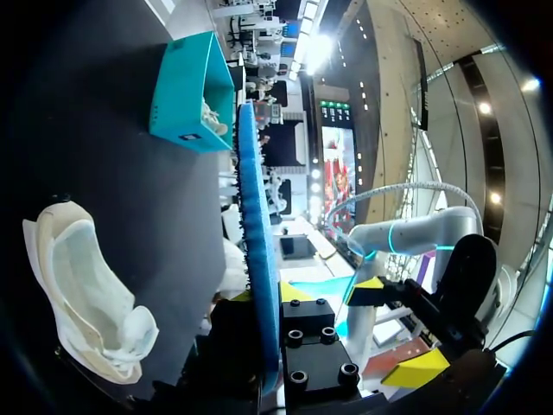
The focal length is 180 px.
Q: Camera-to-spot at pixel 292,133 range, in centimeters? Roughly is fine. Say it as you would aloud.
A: Six hundred forty-four centimetres.
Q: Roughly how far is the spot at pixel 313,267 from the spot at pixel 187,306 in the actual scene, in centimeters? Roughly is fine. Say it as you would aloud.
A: Five hundred six centimetres.
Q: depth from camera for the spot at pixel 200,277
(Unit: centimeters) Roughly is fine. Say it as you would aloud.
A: Sixty-four centimetres.
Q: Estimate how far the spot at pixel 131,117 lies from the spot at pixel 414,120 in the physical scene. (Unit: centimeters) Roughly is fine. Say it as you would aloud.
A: Six hundred eight centimetres.
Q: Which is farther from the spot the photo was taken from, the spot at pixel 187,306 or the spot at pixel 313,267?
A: The spot at pixel 313,267.
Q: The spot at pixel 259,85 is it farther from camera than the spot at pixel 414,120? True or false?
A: True.
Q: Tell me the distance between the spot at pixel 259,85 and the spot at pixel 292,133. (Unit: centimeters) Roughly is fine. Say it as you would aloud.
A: Two hundred twenty-six centimetres.
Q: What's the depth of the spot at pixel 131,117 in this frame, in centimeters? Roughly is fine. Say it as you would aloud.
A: Twenty-five centimetres.
